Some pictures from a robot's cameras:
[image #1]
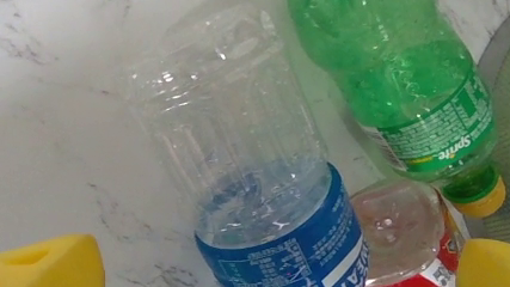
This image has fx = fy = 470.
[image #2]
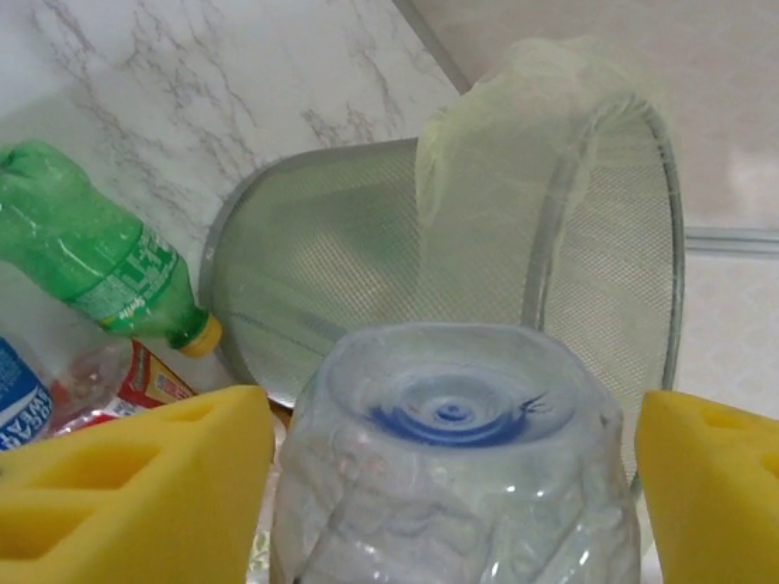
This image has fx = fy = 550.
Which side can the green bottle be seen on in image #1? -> Right
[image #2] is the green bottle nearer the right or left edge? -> Left
